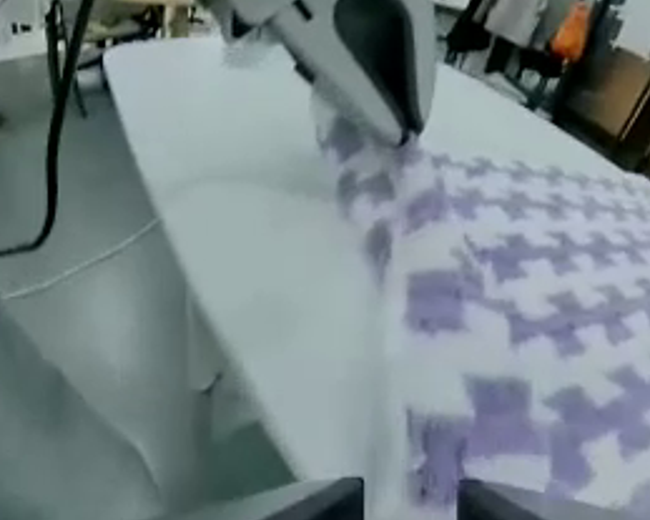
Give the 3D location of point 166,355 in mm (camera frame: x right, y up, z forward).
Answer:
(-460, -265, 1072)

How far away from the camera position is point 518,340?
0.563 feet

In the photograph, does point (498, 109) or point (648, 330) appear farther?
point (498, 109)

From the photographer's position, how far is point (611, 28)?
2435 mm

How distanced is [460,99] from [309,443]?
53.2cm

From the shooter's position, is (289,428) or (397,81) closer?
(289,428)

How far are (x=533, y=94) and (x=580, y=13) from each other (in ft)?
3.476

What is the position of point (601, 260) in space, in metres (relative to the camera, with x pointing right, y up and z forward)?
(0.207, 0.003, 0.240)

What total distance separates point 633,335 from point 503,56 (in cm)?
451.5

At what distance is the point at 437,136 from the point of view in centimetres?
36.9

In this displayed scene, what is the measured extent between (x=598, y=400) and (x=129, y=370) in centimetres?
114.1

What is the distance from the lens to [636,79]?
2328mm

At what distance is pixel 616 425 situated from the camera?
5.39 inches

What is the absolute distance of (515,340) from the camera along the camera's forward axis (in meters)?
0.171

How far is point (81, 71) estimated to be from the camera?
2601 millimetres

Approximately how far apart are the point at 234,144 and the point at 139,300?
106.8cm

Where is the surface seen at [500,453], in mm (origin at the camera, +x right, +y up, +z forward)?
(65, -75, 124)

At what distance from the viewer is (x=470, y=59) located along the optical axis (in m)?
3.679

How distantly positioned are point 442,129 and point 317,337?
0.311m

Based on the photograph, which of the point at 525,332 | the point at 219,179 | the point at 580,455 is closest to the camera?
the point at 580,455

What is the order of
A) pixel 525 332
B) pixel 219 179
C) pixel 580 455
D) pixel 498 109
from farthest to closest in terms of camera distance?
1. pixel 498 109
2. pixel 219 179
3. pixel 525 332
4. pixel 580 455

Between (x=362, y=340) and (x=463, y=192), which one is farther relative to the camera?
(x=463, y=192)

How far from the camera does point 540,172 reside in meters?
0.350
